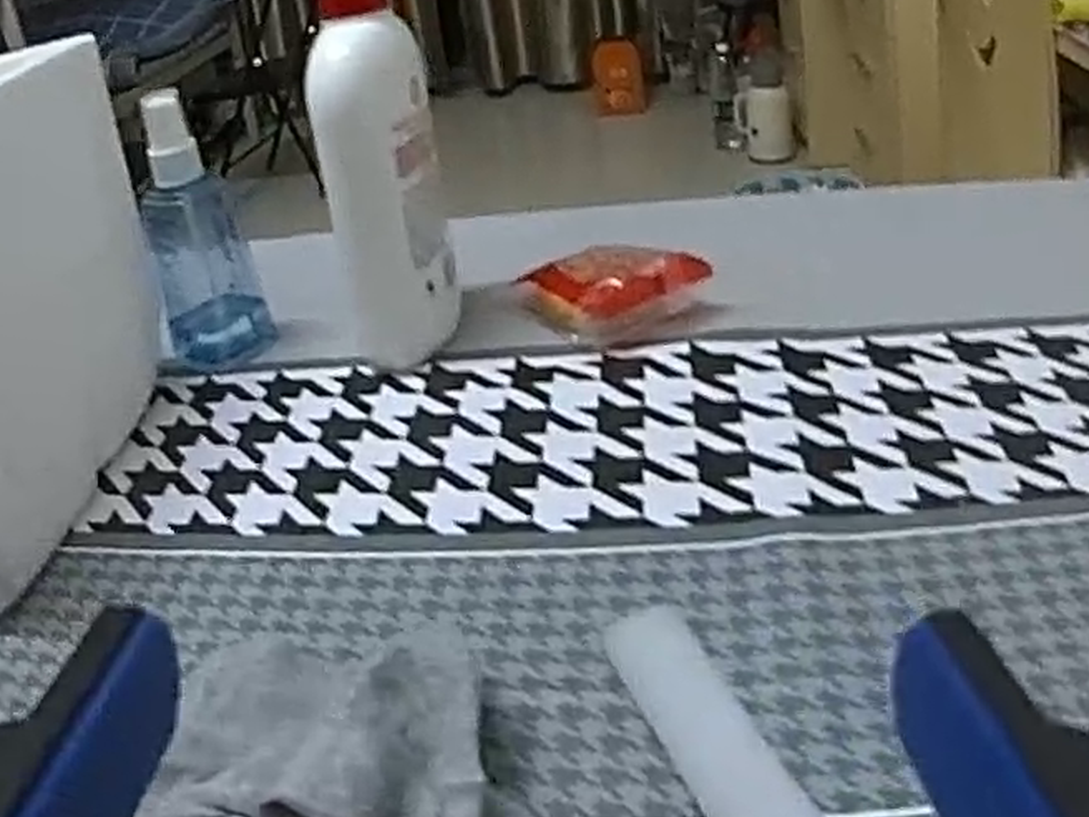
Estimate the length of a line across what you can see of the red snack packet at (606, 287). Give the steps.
Actual size ≈ 7.4 cm
Opposite edges: (535, 311), (701, 257)
Size in pixels = √((701 − 535)² + (311 − 257)²) = 175 px
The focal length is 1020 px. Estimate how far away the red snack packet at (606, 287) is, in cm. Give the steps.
Distance from the camera = focal length × actual size ÷ size in pixels = 1020 × 7.4 ÷ 175 = 43.1 cm
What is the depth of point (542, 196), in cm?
273.6
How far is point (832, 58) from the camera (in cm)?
248.8
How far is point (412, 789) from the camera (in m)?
0.216
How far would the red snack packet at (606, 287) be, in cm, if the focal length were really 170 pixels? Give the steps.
Distance from the camera = focal length × actual size ÷ size in pixels = 170 × 7.4 ÷ 175 = 7.2 cm
